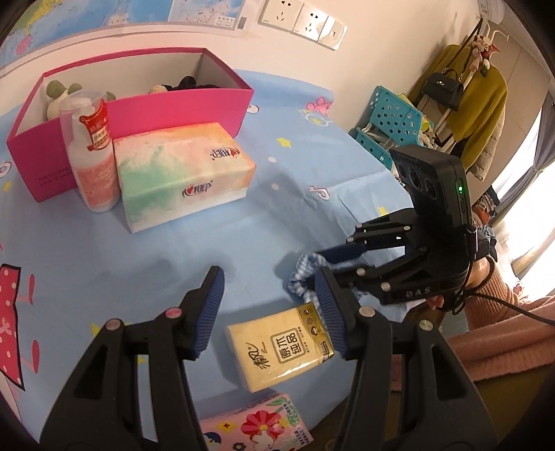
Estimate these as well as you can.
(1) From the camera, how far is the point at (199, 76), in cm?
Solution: 29.6
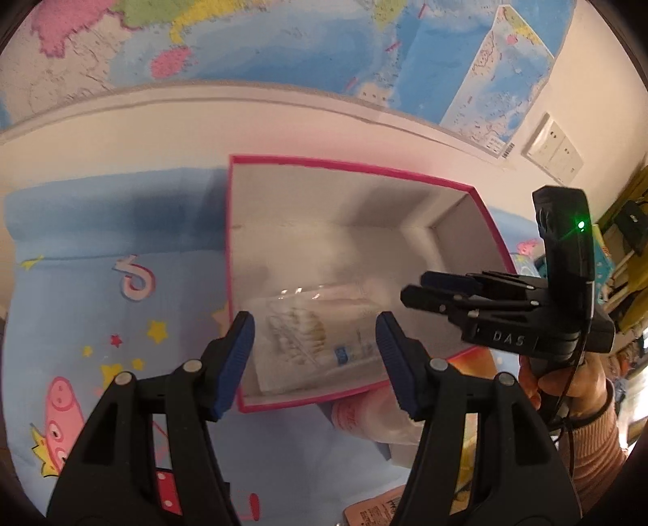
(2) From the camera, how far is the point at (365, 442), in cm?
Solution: 17.5
